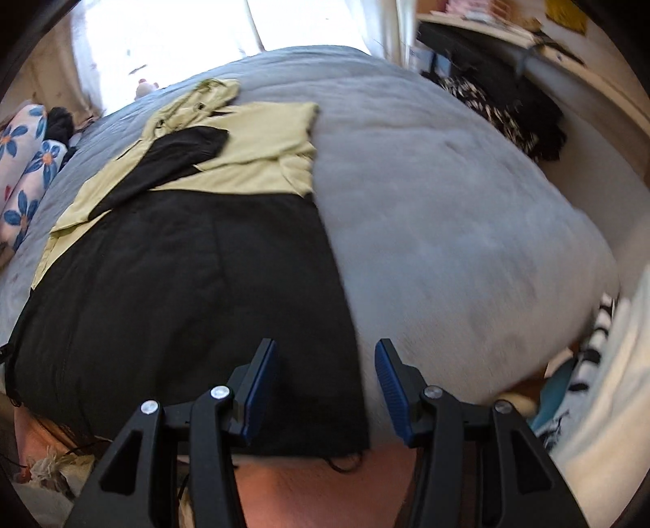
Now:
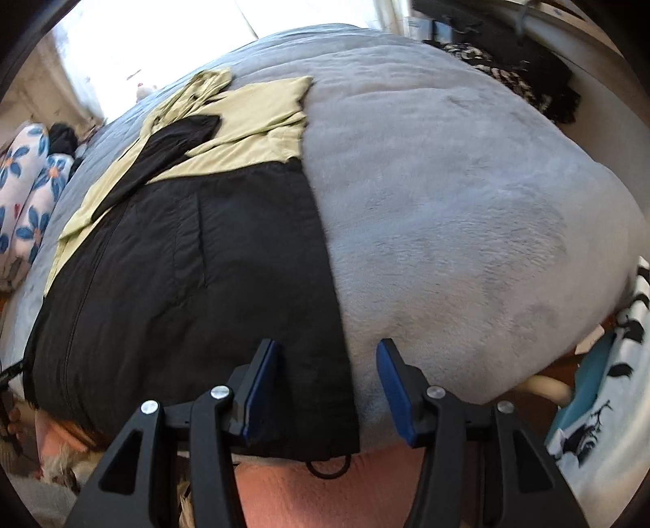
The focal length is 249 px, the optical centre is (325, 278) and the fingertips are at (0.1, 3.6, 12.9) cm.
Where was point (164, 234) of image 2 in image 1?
[176, 249]
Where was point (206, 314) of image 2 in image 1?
[230, 331]
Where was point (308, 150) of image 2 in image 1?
[318, 184]
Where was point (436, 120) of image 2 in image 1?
[433, 165]
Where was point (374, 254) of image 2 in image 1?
[382, 290]
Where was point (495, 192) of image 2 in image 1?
[481, 241]
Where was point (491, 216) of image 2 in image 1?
[477, 263]
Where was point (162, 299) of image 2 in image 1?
[182, 314]
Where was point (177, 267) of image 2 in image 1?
[196, 285]
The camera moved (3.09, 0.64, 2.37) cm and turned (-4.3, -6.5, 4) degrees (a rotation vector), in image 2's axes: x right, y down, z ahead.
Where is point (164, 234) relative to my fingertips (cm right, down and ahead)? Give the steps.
In image 1: (176, 249)
Lens distortion: too large to triangulate
Depth by eye ≈ 19.5 cm
Right of the camera ≈ -15.1 cm
Down from the camera ≈ -4.1 cm
Offset = (right, down, depth) − fingertips = (-15.1, -4.1, 19.5) − (0.1, 3.6, 12.9) = (-15.2, -7.7, 6.6) cm
Between the fingers? no
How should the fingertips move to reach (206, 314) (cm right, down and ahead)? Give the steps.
In image 1: (230, 331)
Lens distortion: too large to triangulate
Depth by eye ≈ 13.7 cm
Right of the camera ≈ -7.2 cm
Down from the camera ≈ 2.2 cm
Offset = (right, down, depth) − fingertips = (-7.2, 2.2, 13.7) − (0.1, 3.6, 12.9) = (-7.3, -1.4, 0.8) cm
Between the fingers? no
